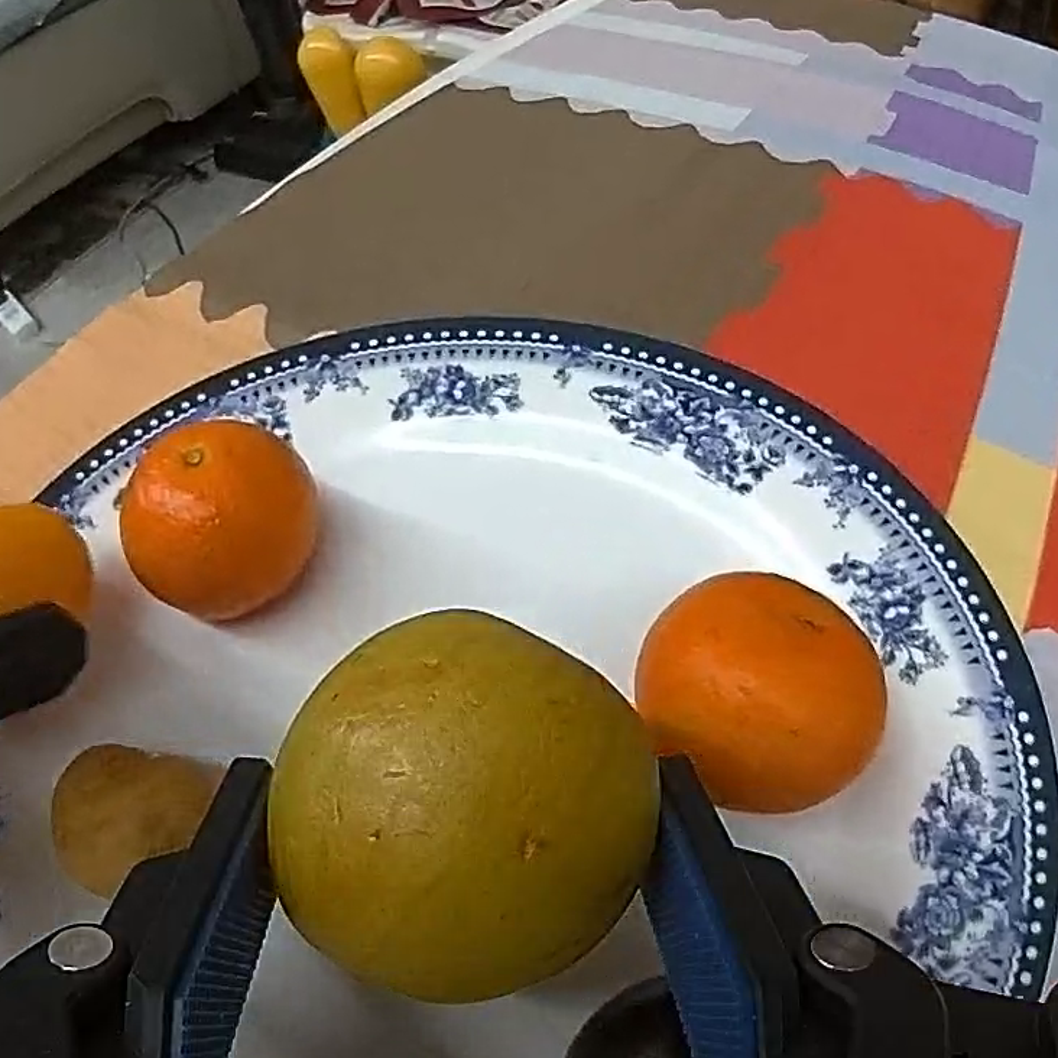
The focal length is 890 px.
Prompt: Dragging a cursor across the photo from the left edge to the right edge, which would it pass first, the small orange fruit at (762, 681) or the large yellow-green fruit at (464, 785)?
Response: the large yellow-green fruit

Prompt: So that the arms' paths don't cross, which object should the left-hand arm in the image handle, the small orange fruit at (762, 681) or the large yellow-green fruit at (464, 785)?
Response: the large yellow-green fruit

